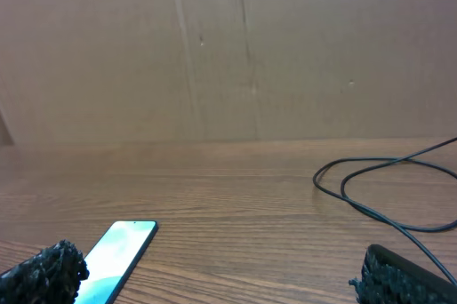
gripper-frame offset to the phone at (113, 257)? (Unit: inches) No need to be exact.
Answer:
left by 6 in, down by 8 in and forward by 8 in
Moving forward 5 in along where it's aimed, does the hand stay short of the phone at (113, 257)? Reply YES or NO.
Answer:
YES
